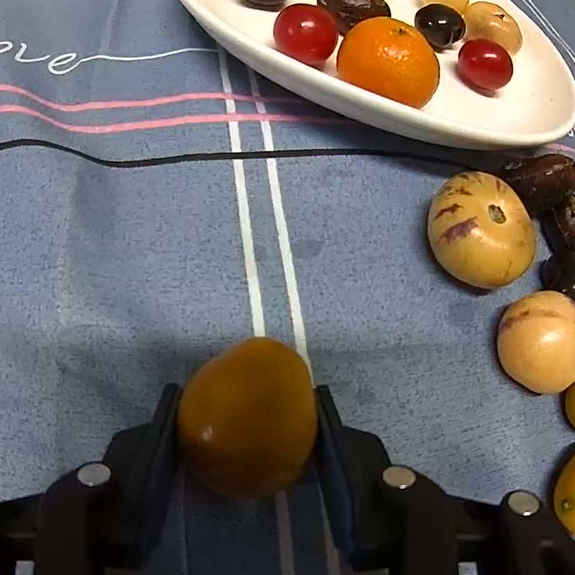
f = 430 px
Q: Judging by the image, how wide do you think the brownish-yellow fruit at (246, 421) is? Reply in plain English.
A: Measured across, the brownish-yellow fruit at (246, 421) comes to 1.3 inches.
Q: Which of the two, the brownish-yellow fruit at (246, 421) or the orange fruit at (384, 57), is further from the camera? Reply in plain English.
A: Of the two, the brownish-yellow fruit at (246, 421) and the orange fruit at (384, 57), the farther is the orange fruit.
